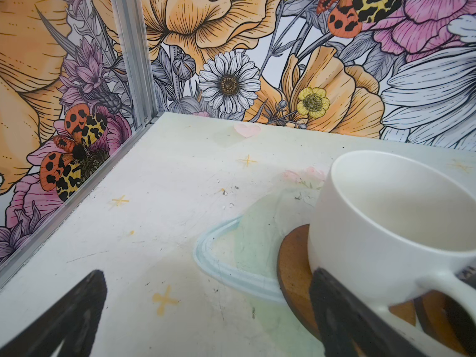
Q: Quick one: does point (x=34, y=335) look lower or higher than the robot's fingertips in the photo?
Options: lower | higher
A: lower
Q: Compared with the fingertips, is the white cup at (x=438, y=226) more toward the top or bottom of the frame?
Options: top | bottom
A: top
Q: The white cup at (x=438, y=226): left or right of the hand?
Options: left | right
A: right
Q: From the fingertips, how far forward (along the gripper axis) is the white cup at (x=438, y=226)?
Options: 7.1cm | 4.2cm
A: 4.2cm
